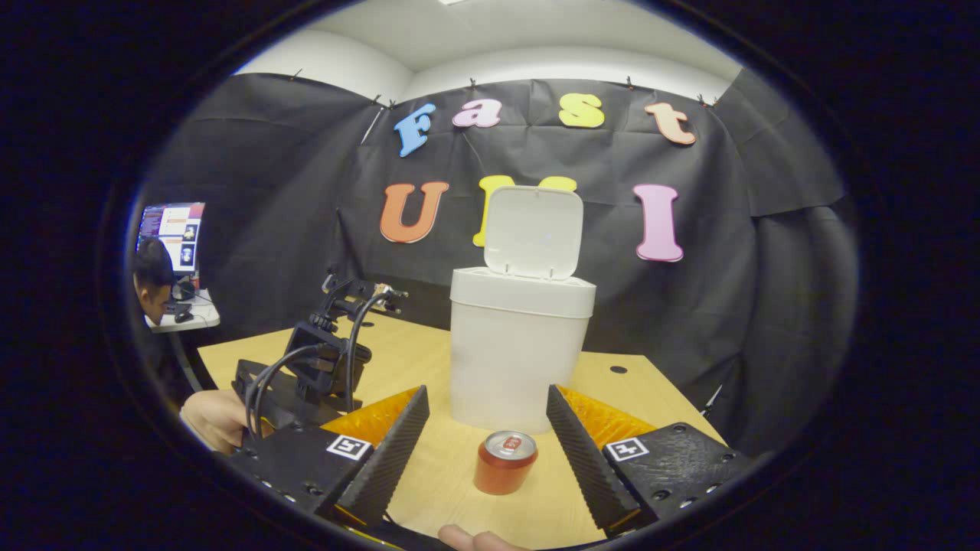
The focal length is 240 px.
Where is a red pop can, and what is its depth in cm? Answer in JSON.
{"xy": [508, 448], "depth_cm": 20.6}
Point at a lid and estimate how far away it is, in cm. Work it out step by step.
Position in the image: (532, 243)
Endpoints: (486, 226), (581, 237)
Apparent size = √((581 − 486)² + (237 − 226)²) = 96 px
True size ≈ 19.2 cm
Depth = focal length × true size ÷ apparent size = 240 × 19.2 ÷ 96 = 48.0 cm
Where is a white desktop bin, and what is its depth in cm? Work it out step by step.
Position in the image: (522, 303)
Endpoints: (451, 302), (589, 317)
Apparent size = √((589 − 451)² + (317 − 302)²) = 139 px
True size ≈ 18.3 cm
Depth = focal length × true size ÷ apparent size = 240 × 18.3 ÷ 139 = 31.6 cm
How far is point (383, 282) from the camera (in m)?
0.94
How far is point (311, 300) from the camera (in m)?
0.85
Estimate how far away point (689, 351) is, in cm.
61.9
